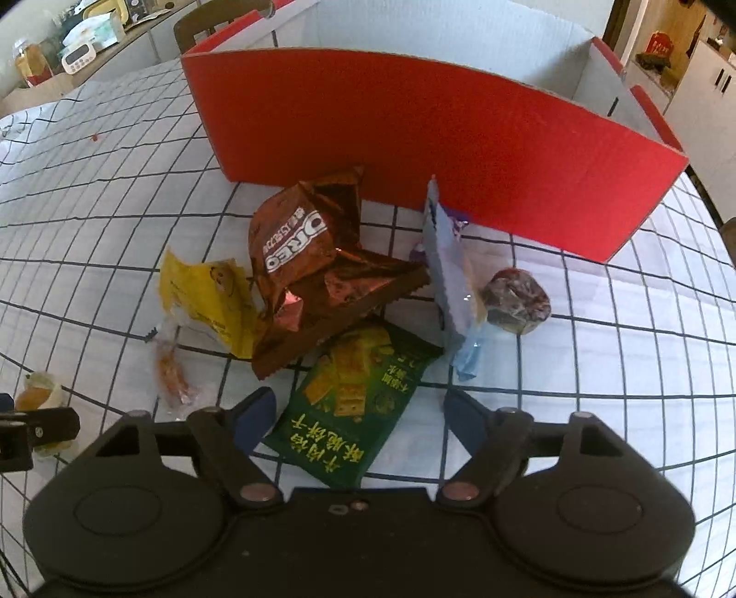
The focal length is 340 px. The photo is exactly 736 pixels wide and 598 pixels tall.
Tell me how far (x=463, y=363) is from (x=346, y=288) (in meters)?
0.067

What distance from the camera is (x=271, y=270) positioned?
14.7cm

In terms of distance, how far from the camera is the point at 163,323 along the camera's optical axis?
0.592ft

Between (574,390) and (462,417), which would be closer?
(462,417)

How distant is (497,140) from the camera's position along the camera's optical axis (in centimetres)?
13.9

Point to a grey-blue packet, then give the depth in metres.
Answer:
(449, 276), 0.121 metres

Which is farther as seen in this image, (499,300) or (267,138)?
(267,138)

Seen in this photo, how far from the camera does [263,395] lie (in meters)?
0.115

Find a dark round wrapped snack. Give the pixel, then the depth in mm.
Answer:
(518, 299), 152 mm

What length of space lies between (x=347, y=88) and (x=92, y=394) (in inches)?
8.89

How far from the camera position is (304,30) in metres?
0.232

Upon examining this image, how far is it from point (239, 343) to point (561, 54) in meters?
0.370

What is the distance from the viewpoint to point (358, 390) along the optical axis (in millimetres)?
151

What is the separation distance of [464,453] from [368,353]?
0.068 meters

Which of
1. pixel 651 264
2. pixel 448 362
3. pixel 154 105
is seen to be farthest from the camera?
pixel 154 105

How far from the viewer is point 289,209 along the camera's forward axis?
0.486ft

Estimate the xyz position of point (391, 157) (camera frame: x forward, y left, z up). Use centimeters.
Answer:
(17.2, -1.6, 8.4)

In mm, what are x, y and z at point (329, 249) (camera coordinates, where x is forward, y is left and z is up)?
(139, 13, 26)

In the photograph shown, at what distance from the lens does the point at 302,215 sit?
14.3 cm

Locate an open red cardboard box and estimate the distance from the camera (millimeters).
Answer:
(437, 138), 150 millimeters

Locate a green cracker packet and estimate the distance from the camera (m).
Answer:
(350, 405), 0.148 m

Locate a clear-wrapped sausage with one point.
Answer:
(170, 373)

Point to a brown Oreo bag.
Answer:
(295,249)
